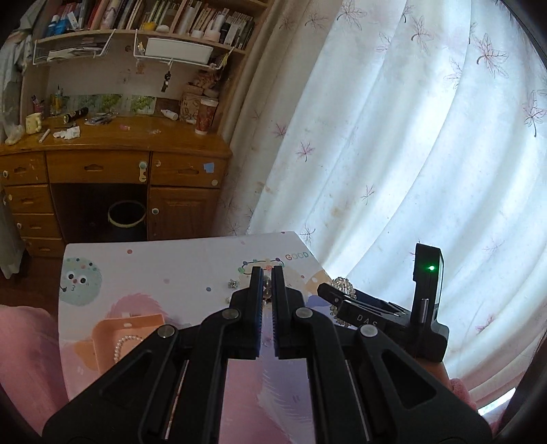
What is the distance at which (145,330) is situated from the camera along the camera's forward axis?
11.07 inches

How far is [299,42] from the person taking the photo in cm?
52.3

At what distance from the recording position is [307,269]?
0.576 metres

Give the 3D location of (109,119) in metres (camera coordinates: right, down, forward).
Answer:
(-0.813, -0.486, 0.766)

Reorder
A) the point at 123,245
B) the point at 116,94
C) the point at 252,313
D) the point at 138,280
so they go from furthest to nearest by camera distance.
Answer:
the point at 116,94 → the point at 123,245 → the point at 138,280 → the point at 252,313

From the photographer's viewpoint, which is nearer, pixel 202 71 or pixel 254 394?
pixel 254 394

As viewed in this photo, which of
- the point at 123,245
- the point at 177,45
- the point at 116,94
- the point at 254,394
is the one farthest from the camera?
the point at 116,94

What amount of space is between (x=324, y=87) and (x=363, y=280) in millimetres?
528

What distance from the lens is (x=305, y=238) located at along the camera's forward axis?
67.2 cm

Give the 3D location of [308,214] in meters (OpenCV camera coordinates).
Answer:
(0.131, 0.001, 0.664)

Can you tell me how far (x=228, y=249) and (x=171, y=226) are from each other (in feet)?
1.930

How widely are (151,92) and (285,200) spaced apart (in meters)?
1.062

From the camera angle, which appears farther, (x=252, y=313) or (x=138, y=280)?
(x=138, y=280)

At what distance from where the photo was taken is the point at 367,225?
1.665 ft

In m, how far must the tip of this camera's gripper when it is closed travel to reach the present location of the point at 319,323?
0.066

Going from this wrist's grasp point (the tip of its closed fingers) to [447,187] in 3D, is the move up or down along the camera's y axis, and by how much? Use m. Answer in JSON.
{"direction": "up", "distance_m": 0.086}

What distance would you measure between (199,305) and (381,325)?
13.33 inches

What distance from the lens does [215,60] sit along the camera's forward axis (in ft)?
2.645

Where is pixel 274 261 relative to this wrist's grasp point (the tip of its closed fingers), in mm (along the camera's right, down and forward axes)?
(17, 92, 429)

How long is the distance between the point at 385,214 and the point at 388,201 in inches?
1.34

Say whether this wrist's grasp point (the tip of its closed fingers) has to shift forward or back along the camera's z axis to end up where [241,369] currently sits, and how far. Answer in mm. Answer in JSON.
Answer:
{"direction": "forward", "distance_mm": 167}

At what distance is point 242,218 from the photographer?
34.35 inches

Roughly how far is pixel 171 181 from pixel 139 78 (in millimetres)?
740

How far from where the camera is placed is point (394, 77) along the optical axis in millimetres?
363

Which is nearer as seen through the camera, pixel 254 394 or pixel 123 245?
pixel 254 394

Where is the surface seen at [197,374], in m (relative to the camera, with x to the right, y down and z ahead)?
(-0.020, 0.044, 0.043)

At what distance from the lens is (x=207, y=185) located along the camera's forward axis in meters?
0.937
